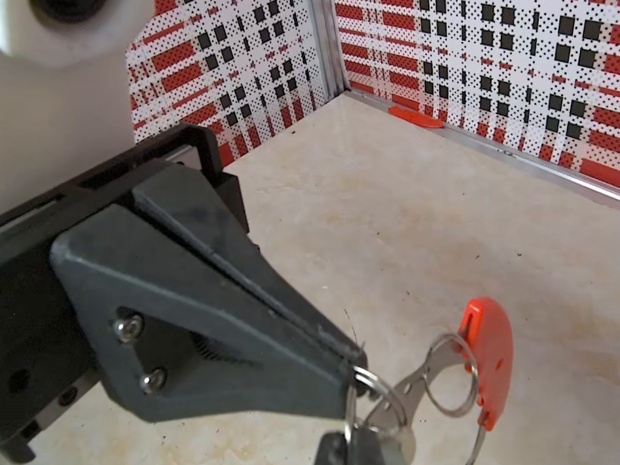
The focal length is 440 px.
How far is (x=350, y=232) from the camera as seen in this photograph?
1.930 feet

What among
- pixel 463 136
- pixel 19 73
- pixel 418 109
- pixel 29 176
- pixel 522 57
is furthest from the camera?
pixel 418 109

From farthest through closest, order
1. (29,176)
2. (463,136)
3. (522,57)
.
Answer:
(463,136) → (522,57) → (29,176)

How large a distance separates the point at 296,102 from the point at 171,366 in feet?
2.63

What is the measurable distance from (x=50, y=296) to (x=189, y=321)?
0.123ft

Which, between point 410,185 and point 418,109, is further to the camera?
point 418,109

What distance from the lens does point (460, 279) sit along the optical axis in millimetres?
495

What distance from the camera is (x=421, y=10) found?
0.66 meters

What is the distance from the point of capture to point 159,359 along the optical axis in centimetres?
13.5

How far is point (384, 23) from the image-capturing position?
73.6 cm

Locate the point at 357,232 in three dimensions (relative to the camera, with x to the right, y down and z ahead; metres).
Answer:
(0.067, -0.001, 0.586)

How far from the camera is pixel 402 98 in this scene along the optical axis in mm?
807

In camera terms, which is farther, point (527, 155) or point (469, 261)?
point (527, 155)

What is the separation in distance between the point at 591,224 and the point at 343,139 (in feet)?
1.29

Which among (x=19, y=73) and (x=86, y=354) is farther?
(x=86, y=354)

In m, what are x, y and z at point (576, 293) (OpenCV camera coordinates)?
(0.287, 0.060, 0.450)

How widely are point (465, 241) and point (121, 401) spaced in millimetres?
466

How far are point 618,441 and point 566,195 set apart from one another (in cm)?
29.7

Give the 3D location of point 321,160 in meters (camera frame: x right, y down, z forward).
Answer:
(0.024, -0.112, 0.716)

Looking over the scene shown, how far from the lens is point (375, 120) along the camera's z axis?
0.76 m

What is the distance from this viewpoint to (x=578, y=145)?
23.08 inches

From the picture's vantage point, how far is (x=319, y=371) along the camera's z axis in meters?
0.11

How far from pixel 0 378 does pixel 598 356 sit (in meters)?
0.46
